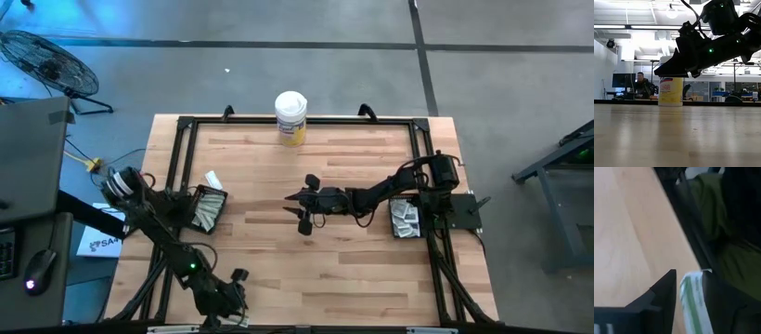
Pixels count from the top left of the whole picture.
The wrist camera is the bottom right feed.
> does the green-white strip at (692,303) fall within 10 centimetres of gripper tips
Yep.
